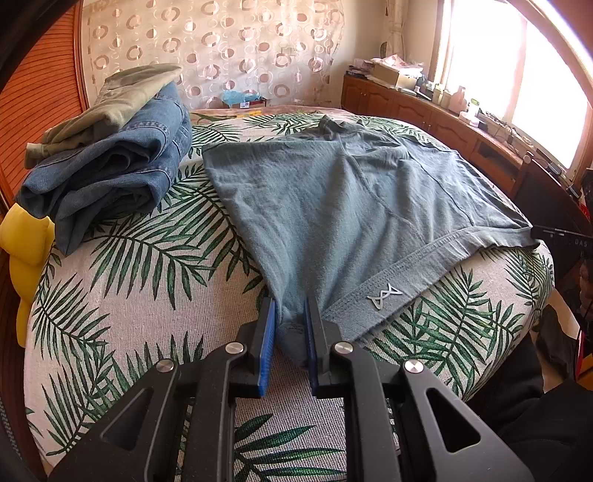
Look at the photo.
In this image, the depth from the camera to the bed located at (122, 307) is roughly 119 mm.
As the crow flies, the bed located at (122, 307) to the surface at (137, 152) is 121 mm.
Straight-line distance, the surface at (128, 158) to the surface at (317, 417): 220 mm.
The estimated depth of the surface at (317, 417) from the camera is 90 mm.
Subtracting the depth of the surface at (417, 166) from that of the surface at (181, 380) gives -191 mm.
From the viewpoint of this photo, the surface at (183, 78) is 1320 mm away.
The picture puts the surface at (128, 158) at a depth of 142 mm.
